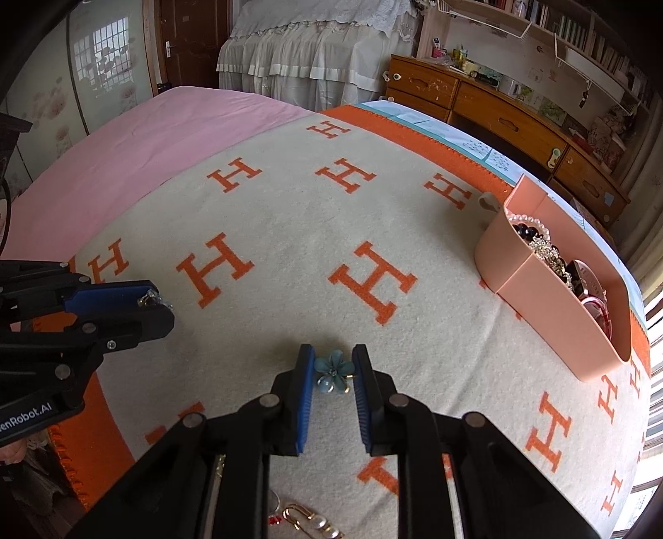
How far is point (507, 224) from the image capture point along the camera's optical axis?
0.135 meters

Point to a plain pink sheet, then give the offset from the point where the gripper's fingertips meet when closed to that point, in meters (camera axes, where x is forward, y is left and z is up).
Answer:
(137, 137), offset (0.472, 0.716, 0.580)

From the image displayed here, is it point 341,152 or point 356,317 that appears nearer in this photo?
point 356,317

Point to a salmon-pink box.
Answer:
(551, 315)

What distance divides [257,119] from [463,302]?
721mm

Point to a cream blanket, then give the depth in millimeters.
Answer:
(290, 232), 180 millimeters

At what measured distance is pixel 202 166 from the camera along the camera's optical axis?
0.233 m

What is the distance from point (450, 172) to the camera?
0.252m

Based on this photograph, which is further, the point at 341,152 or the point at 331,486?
the point at 341,152

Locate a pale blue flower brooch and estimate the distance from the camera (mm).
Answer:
[332, 370], 118 mm

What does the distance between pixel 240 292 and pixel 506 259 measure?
0.177 meters

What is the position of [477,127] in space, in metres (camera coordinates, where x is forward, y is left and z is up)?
(0.809, -0.630, 0.689)

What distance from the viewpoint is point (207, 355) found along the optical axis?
0.417 ft

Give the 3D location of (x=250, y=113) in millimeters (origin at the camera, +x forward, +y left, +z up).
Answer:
(627, 254, 534)

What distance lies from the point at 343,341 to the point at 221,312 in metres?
0.075

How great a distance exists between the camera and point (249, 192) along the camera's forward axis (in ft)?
0.672

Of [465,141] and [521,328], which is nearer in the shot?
[521,328]

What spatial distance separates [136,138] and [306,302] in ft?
3.234

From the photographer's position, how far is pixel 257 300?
5.83 inches

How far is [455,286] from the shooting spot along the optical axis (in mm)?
163

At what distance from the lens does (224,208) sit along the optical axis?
0.192m
